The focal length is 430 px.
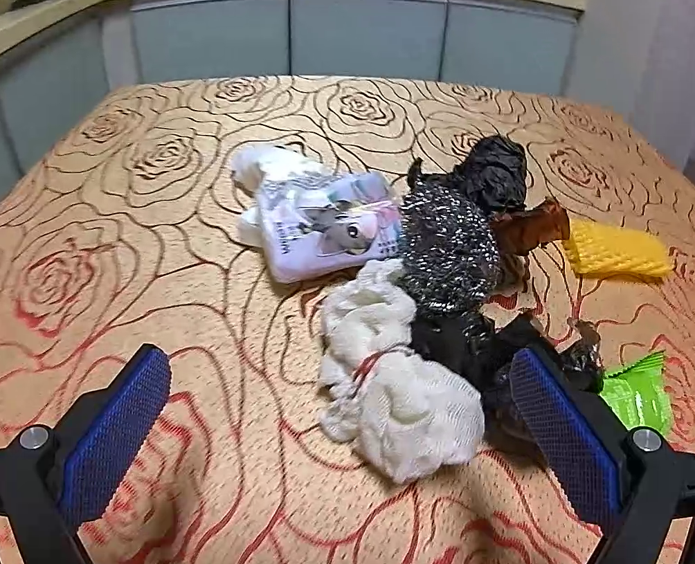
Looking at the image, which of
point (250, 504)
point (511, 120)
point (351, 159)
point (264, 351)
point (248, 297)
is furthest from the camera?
point (511, 120)

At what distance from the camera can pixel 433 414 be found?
138 mm

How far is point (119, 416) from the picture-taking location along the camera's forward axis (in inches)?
3.28

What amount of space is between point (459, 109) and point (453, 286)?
0.305m

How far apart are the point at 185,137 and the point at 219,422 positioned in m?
0.267

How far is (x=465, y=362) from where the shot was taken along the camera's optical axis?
0.156 m

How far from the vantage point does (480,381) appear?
0.157 meters

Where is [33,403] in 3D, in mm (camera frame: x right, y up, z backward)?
(-149, -64, -159)

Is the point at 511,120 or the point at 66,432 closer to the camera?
the point at 66,432

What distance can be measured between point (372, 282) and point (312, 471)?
0.080 m

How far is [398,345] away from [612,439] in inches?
3.79

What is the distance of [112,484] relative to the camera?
0.247ft

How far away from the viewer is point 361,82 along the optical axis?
0.436 meters

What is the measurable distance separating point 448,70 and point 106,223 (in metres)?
0.918

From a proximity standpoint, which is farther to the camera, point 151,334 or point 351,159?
point 351,159

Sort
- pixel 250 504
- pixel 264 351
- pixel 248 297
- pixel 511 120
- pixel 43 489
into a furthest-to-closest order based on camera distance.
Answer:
1. pixel 511 120
2. pixel 248 297
3. pixel 264 351
4. pixel 250 504
5. pixel 43 489

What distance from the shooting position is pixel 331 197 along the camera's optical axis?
22.7cm

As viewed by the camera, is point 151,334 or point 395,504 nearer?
point 395,504

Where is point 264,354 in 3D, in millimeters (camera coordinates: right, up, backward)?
(-38, -34, -195)

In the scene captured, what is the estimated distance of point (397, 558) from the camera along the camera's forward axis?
132mm

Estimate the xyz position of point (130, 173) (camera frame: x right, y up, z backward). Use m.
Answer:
(-0.172, 0.082, -0.298)

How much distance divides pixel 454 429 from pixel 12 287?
25.8cm

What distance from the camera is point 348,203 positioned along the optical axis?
0.740 feet
